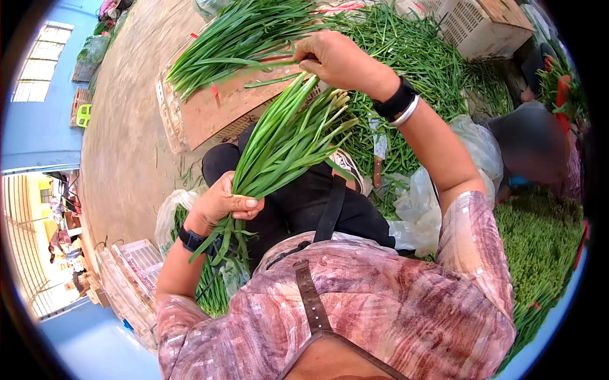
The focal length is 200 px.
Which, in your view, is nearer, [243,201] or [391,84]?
[391,84]

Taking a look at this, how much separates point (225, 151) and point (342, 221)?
0.293 metres

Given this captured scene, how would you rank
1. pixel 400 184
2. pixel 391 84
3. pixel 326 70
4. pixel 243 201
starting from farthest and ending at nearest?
pixel 400 184, pixel 243 201, pixel 326 70, pixel 391 84

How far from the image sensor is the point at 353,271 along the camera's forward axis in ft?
0.686

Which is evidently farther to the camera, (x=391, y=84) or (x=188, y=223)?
(x=188, y=223)

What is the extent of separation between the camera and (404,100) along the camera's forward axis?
0.185 meters

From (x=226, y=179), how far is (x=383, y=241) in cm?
31.0

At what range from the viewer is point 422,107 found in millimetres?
185

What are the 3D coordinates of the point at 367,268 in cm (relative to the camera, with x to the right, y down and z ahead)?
(7.9, 10.4, 19.8)

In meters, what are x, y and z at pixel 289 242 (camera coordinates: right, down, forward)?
(-0.019, 0.122, 0.358)

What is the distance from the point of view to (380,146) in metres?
0.659

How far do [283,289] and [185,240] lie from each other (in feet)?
0.582

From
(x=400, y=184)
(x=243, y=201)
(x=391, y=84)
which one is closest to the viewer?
(x=391, y=84)

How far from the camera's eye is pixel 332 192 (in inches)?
15.27

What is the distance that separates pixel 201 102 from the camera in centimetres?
45.2

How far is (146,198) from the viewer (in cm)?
103.3

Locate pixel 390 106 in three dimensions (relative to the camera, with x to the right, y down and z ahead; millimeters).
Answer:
(106, -86, 199)

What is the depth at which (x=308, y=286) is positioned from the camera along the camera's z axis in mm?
207

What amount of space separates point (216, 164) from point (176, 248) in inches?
7.74

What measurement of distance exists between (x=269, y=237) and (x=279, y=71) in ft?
1.333

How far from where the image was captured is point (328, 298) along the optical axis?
7.18 inches

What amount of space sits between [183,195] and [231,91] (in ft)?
1.336
